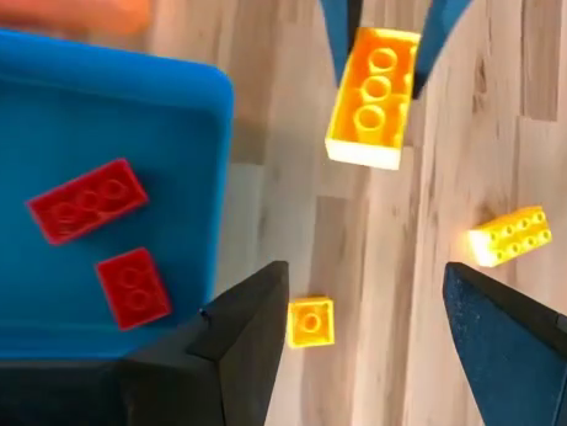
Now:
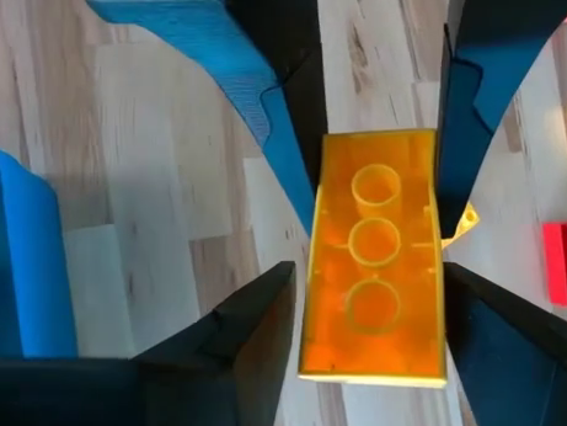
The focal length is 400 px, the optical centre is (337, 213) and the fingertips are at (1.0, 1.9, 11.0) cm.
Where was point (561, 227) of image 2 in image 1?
out of view
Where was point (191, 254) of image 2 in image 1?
[316, 208]
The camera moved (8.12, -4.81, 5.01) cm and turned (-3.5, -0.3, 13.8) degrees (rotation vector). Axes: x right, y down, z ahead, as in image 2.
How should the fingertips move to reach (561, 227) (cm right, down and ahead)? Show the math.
Same point in image 1: out of view, so can't triangulate
Depth ≈ 30.2 cm
Right of the camera ≈ 17.1 cm
Down from the camera ≈ 1.1 cm
From the fingertips = (right, down, depth) - fingertips = (17.1, 1.1, 30.2) - (1.0, 1.9, 11.0) = (16.1, -0.8, 19.2) cm
Would closing now pinch that exact spot? no
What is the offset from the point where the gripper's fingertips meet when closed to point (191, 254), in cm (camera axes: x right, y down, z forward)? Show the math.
Same point in image 1: (316, 208)
Lens distortion: small
Without the rotation = (316, 208) rotated by (3.5, 0.3, -13.8) degrees = (315, 189)
Shift in x = 315 - 191 = 124 px
Pixels from centre = 315 - 337 = -22 px
Depth = (focal length · move right - pixels from centre · move ahead) / shift = (400 · 8.12 - (-22) · 5.01) / 124 = (3248 - (-110.22)) / 124 = 3358.22 / 124 = 27.1 cm
Right of the camera = (x - centre x) · depth / focal length = (191 - 337) · 27.1 / 400 = -9.9 cm
Down from the camera = (y - centre y) · depth / focal length = (254 - 213) · 27.1 / 400 = 2.8 cm
From the fingertips = (right, down, depth) - fingertips = (-9.9, 2.8, 27.1) - (1.0, 1.9, 11.0) = (-10.9, 0.9, 16.1) cm
Would closing now pinch that exact spot? no
